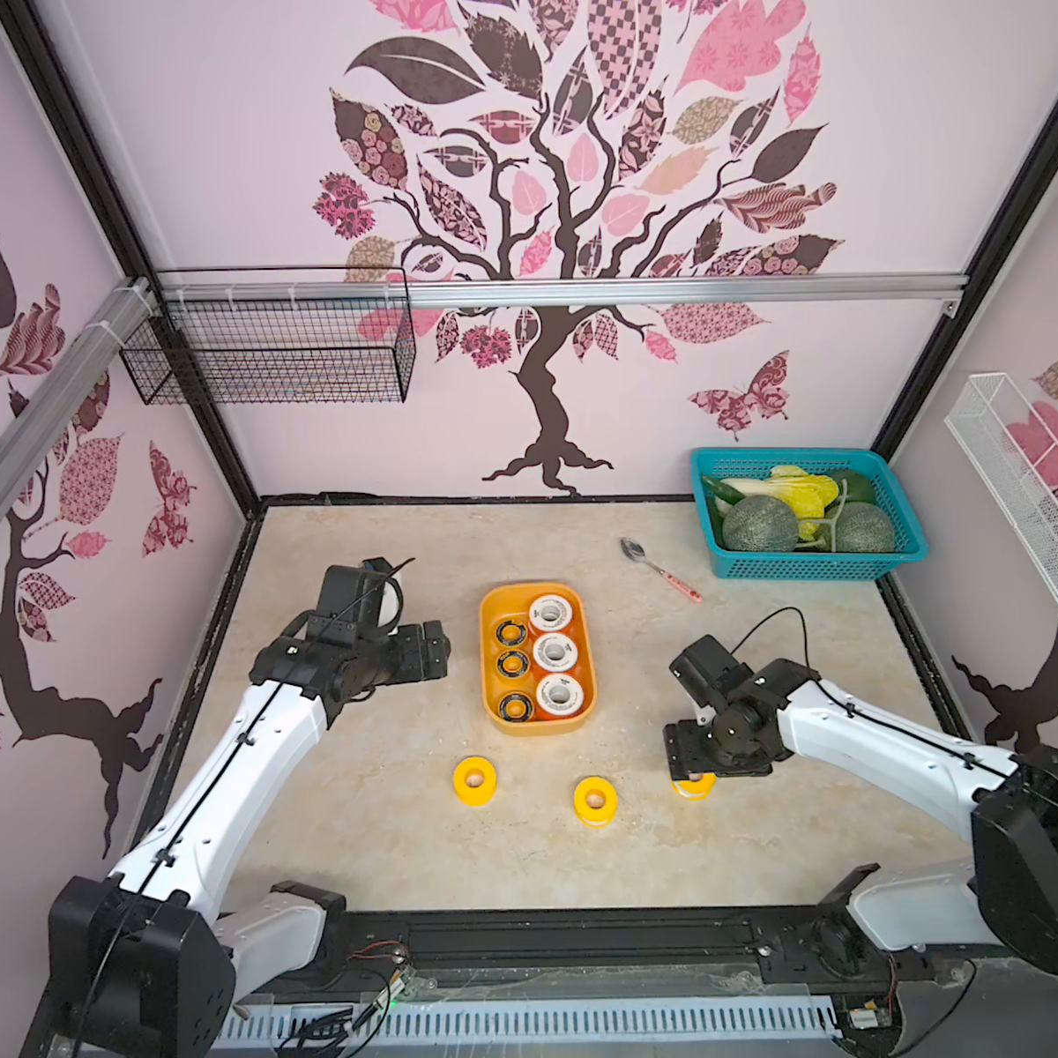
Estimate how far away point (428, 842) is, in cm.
84.6
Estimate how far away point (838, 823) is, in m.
0.850
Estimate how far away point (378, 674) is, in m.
0.677
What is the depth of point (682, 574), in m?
1.114
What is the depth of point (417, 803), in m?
0.882
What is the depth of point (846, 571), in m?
1.068
